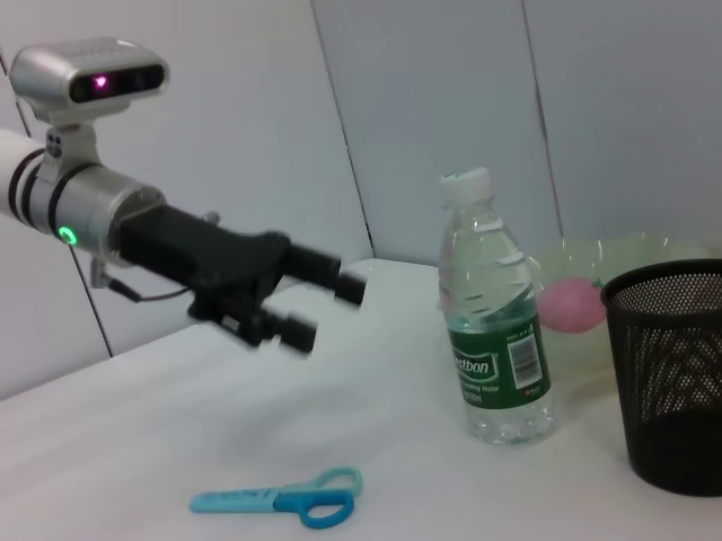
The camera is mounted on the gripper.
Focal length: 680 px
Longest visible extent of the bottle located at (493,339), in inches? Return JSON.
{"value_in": 7.1}
